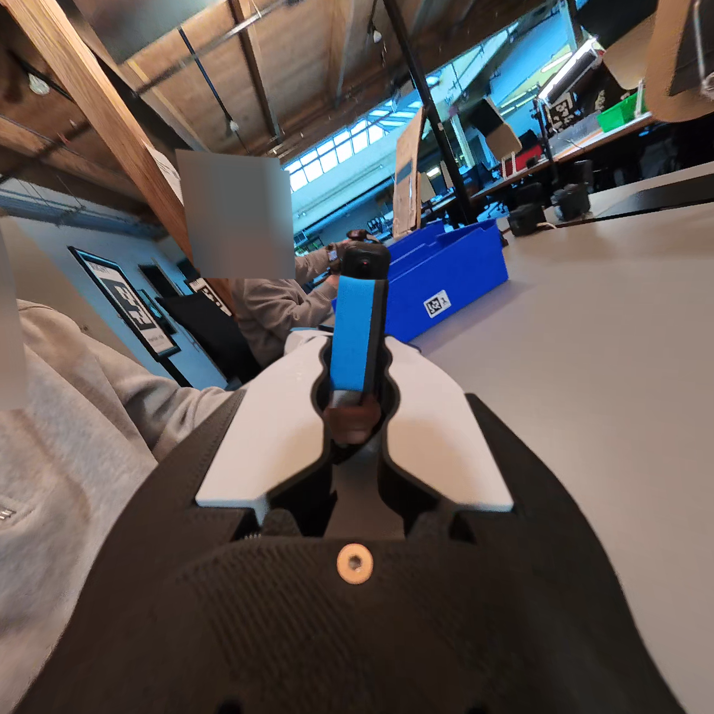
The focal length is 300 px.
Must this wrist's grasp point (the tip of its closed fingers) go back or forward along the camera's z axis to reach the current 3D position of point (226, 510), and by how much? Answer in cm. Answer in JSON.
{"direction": "back", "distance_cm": 8.4}

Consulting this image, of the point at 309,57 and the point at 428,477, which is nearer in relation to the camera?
the point at 428,477

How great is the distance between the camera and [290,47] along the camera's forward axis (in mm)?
3858

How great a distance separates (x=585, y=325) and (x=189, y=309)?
49.33 inches

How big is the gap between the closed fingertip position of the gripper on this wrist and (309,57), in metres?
5.915

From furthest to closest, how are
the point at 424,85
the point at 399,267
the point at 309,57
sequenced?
the point at 309,57, the point at 424,85, the point at 399,267

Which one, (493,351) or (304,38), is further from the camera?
(304,38)

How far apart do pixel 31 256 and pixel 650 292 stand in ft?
15.612

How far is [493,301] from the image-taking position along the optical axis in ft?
1.523

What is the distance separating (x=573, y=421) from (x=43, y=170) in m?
5.224

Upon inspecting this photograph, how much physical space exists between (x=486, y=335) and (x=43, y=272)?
4564mm

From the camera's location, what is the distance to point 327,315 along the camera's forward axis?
110.8cm

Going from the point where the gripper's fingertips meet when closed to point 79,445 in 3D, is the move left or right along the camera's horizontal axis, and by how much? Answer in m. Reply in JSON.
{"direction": "left", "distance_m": 0.233}

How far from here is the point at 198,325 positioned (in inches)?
45.18

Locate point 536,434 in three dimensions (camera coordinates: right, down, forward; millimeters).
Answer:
(130, 56, 217)

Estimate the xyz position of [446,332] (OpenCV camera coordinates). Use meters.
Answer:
(0.136, -0.037, 0.455)

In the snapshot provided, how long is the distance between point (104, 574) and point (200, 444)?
0.095 feet

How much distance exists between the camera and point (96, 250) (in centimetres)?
400.7

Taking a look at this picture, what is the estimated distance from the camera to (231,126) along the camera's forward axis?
14.434 feet

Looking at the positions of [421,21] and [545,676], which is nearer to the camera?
[545,676]

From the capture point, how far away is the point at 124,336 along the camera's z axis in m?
3.655

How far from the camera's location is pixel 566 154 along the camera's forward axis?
179.7cm

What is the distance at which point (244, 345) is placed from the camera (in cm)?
131.5

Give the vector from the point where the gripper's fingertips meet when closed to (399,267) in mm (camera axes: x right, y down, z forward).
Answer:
(95, -193, 523)

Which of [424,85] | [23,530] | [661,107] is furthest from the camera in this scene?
[424,85]

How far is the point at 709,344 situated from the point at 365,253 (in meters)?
0.260

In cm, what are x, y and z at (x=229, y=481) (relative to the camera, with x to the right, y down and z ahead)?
(-2.9, 2.8, 6.7)
